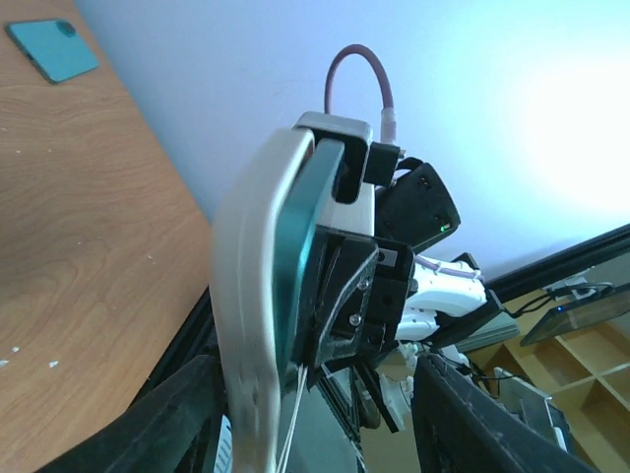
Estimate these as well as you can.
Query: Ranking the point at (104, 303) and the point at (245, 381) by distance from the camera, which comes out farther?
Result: point at (104, 303)
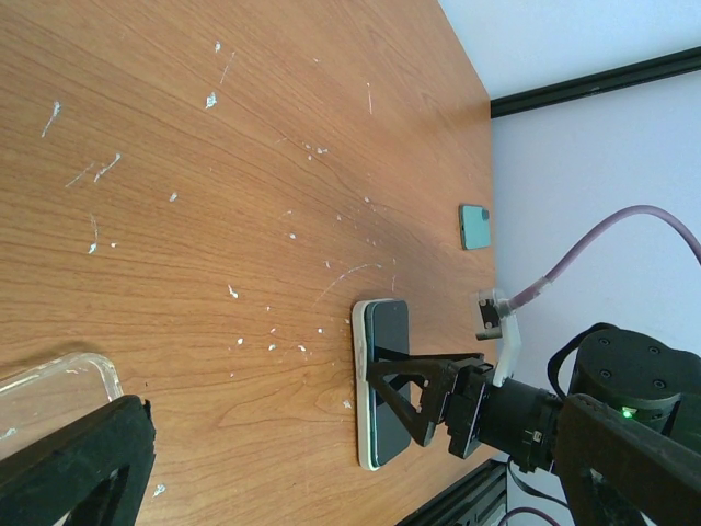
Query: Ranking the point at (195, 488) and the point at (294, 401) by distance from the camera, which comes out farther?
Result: point at (294, 401)
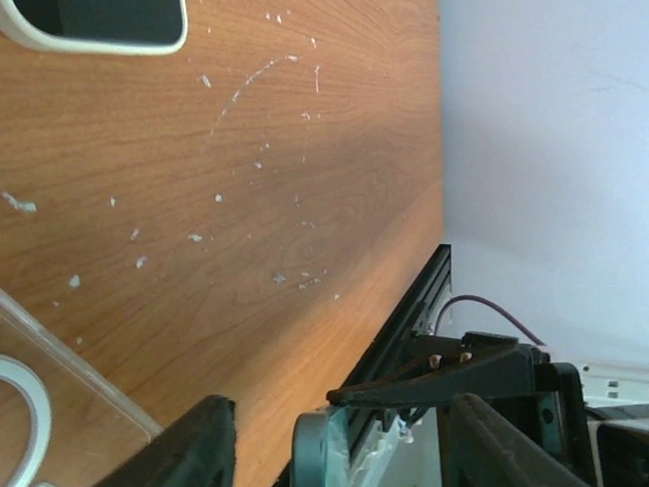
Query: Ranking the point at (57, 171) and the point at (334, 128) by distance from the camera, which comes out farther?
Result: point at (334, 128)
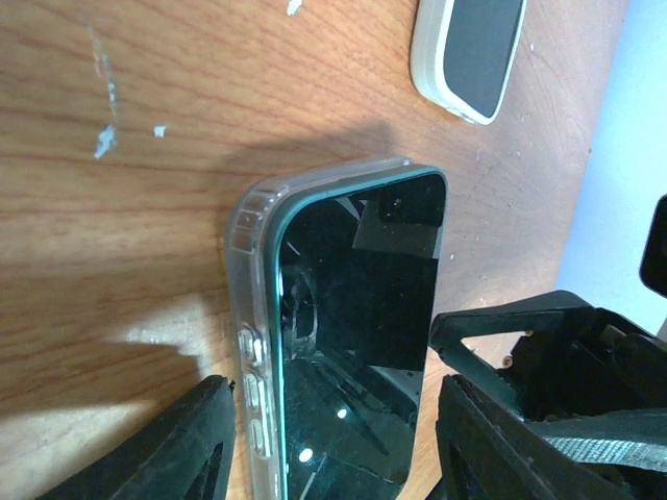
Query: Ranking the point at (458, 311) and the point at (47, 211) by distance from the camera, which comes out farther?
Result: point at (458, 311)
